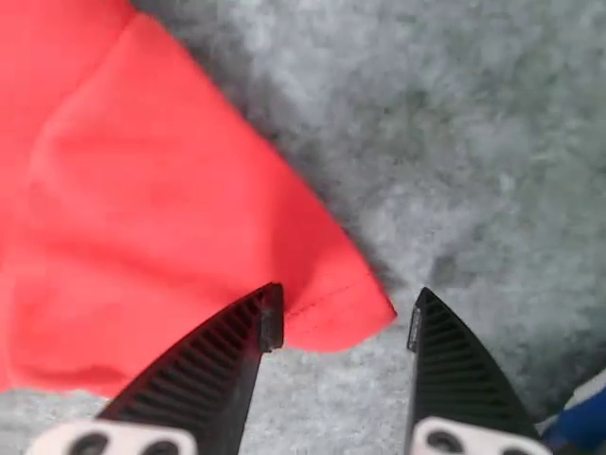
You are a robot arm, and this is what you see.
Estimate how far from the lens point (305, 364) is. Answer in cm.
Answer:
Point (305, 364) sits about 15.2cm away.
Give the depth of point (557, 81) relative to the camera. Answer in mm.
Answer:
92mm, roughly.
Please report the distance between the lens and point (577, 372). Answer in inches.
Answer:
5.8in from the camera.
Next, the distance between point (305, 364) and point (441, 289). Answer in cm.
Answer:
Straight line: 5.6cm.
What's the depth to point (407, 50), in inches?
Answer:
It's roughly 3.5in from the lens.
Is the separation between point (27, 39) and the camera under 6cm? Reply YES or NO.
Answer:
NO.
